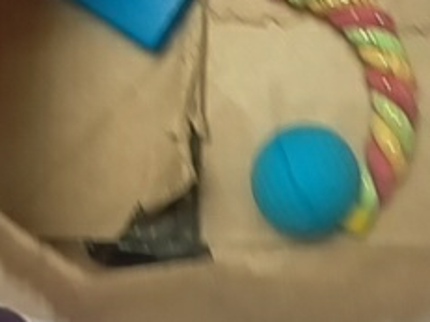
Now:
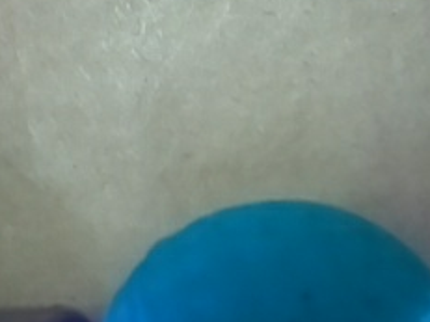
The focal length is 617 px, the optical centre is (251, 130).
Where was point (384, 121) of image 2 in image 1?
[340, 99]
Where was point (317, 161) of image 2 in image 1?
[319, 108]
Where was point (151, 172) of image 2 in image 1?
[271, 106]
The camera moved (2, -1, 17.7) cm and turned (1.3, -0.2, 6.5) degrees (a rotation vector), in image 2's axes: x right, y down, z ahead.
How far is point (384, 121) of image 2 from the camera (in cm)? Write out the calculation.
Match in image 1: (340, 99)
Lens distortion: small
Corrected for the turn = (340, 99) rotated by (-1.3, 0.2, -6.5) degrees = (339, 103)
Shift in x = 339 - 384 = -45 px
Pixels from centre = 339 - 251 = 88 px
Depth = (focal length · move right - pixels from centre · move ahead) / shift = (617 · 2 - 88 · 17.7) / (-45) = (1234 - 1557.6) / (-45) = -323.6 / (-45) = 7.2 cm
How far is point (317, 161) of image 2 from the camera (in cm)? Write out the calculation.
Match in image 1: (319, 108)
Lens distortion: small
Corrected for the turn = (319, 108) rotated by (-1.3, 0.2, -6.5) degrees = (319, 114)
Shift in y = 114 - 161 = -47 px
Pixels from centre = 114 - 130 = -16 px
Depth = (focal length · move down - pixels from centre · move ahead) / shift = (617 · (-1) - (-16) · 17.7) / (-47) = (-617 - (-283.2)) / (-47) = -333.8 / (-47) = 7.1 cm
